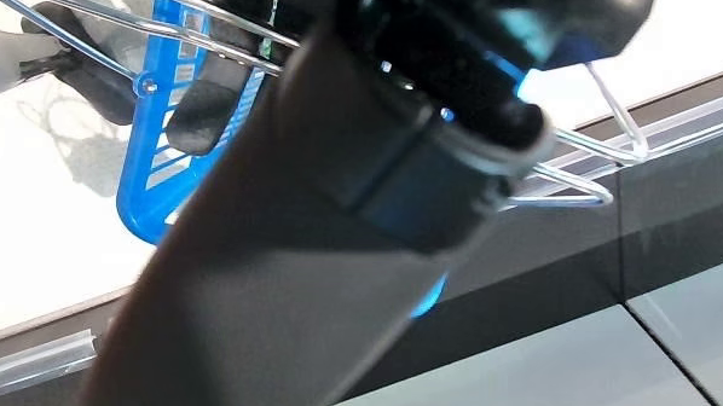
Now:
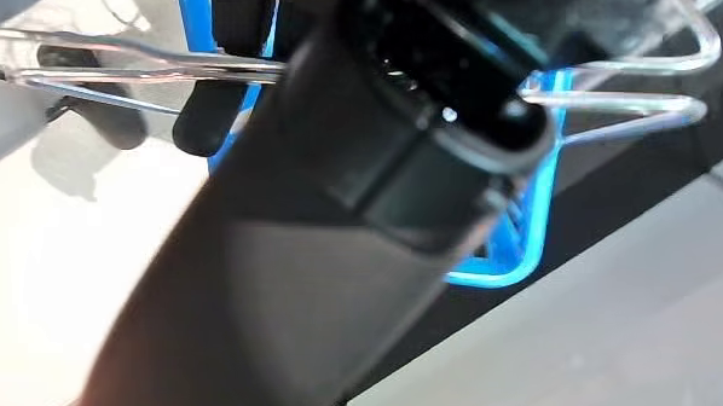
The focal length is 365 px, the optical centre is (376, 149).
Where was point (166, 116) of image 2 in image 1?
hidden
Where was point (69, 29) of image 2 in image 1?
out of view
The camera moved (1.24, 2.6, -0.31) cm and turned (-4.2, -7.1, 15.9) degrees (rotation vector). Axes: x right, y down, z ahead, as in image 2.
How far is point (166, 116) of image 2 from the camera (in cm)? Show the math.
Same point in image 1: hidden, so can't triangulate
Depth by eye ~ 53.9 cm
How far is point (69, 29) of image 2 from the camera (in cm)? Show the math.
Same point in image 1: out of view, so can't triangulate
Depth by eye ~ 46.8 cm
